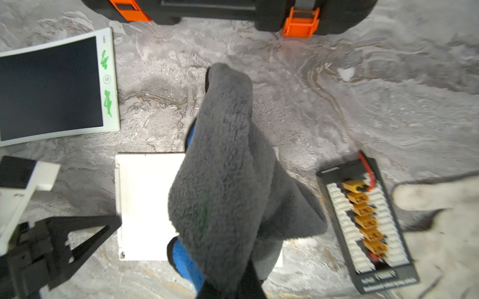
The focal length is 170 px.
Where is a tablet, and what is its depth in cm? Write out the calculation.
Pixel: (59, 99)
Edges: (49, 42), (62, 136)
Size in the image = √((62 − 49)² + (136 − 42)²) = 95 px
Physical size ≈ 15.2 cm
Depth = focal length × physical size ÷ size in the image = 170 × 15.2 ÷ 95 = 27.2 cm
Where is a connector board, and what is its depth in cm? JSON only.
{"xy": [380, 265], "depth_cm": 20.1}
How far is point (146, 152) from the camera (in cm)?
26.3
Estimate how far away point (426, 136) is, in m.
0.214
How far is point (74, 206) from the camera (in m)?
0.276
